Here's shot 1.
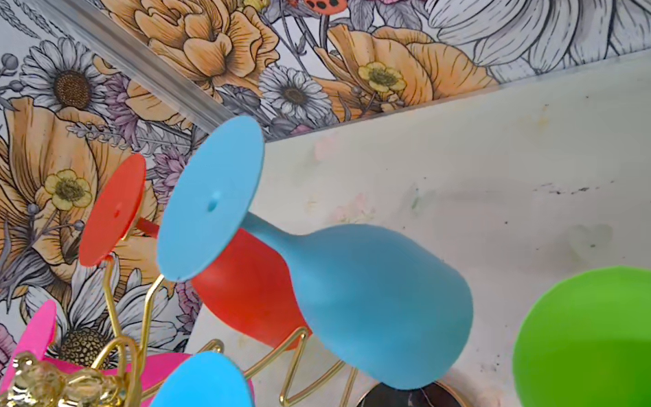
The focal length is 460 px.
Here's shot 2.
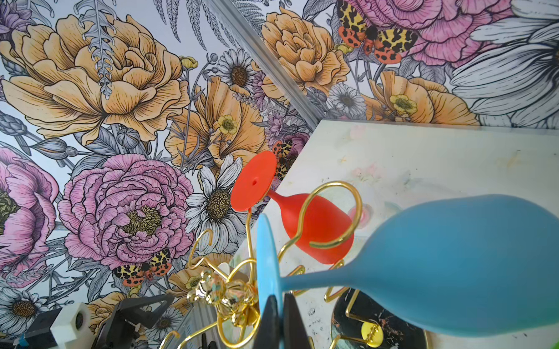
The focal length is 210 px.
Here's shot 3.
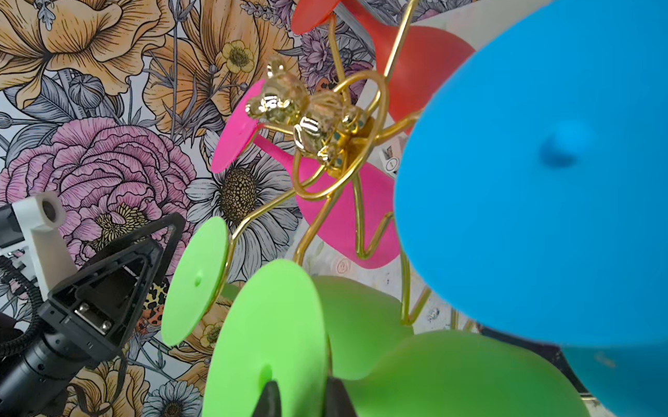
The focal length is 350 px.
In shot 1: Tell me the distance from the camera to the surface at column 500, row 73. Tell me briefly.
Somewhere near 551 millimeters.
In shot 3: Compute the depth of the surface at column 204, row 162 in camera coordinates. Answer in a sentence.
The surface at column 204, row 162 sits about 658 millimeters away.
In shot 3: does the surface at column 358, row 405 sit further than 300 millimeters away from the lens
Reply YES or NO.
NO.
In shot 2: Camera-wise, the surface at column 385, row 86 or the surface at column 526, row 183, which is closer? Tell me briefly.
The surface at column 526, row 183, I think.
